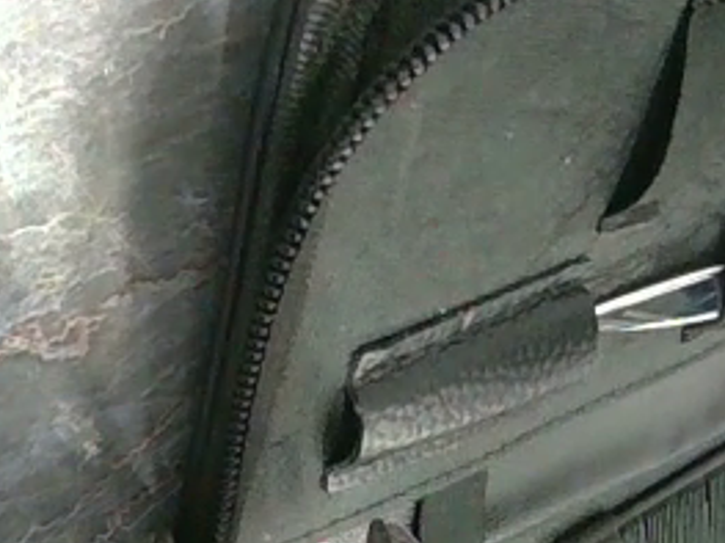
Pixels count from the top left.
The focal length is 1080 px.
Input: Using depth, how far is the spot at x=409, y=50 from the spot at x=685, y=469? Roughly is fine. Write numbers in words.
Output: six inches
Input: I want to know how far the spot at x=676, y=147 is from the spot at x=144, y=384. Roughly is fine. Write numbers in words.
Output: four inches
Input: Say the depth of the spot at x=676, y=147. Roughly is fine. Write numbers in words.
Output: seven inches
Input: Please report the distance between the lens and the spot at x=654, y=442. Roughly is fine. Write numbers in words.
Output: nine inches
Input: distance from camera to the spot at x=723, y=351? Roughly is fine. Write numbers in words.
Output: ten inches
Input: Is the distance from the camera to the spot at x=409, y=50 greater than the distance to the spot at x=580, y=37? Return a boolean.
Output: false
